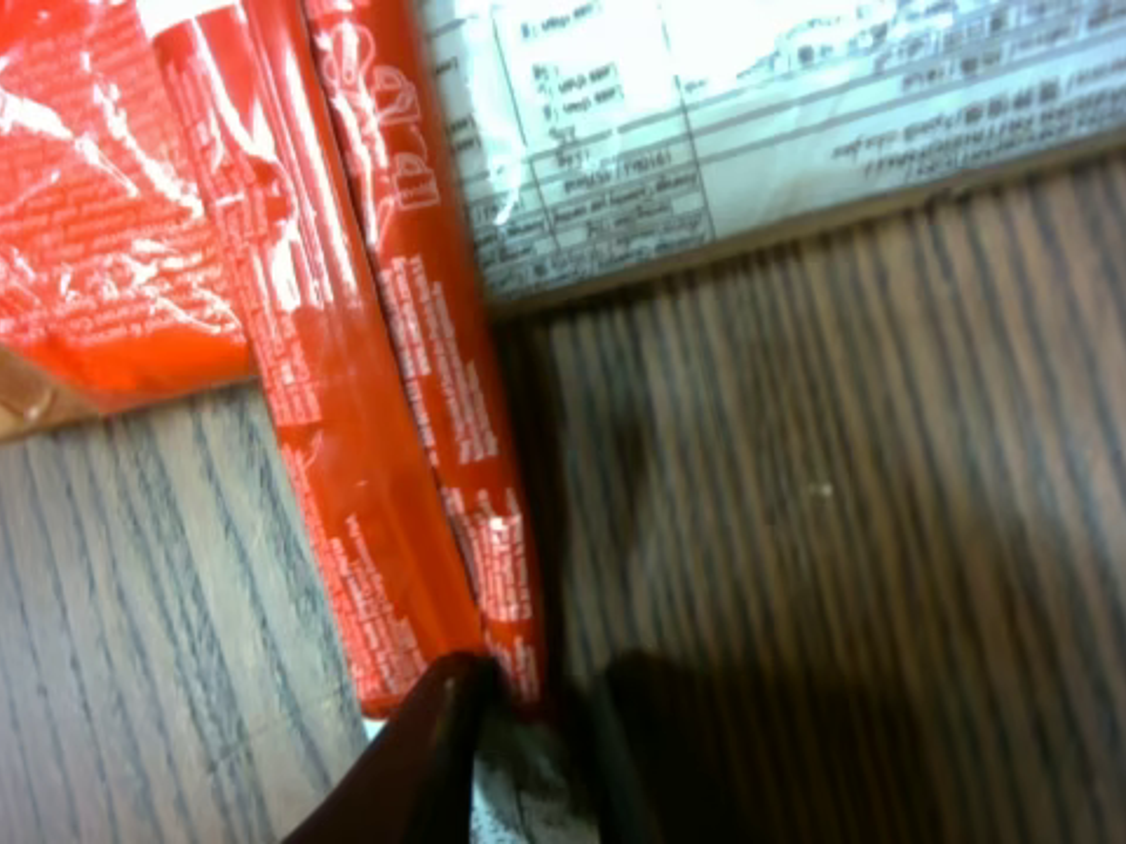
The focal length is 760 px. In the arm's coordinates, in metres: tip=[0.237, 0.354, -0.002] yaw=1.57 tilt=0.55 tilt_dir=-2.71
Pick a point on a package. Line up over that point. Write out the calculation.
Package: at (378, 472)
Spot straight below the gripper: (540, 697)
Offset right in the picture ≈ -0.016 m
Offset up in the picture ≈ 0.028 m
Picture right, in the arm's axes = (cos(yaw), sin(yaw)) = (cos(1.57), sin(1.57)) = (0.001, 1.000)
Picture up, in the arm's axes = (-sin(yaw), cos(yaw)) = (-1.000, 0.001)
Move = offset right × picture right + offset up × picture up = -0.016 × (0.001, 1.000) + 0.028 × (-1.000, 0.001) = (-0.028, -0.016) m
Goal = tip + move = (0.237, 0.354) + (-0.028, -0.016) = (0.209, 0.338) m
Distance to move = √((-0.028)² + (-0.016)²) = 0.032 m
Lined up to begin with (within 0.02 m)? 0.032 ≥ 0.02, so no
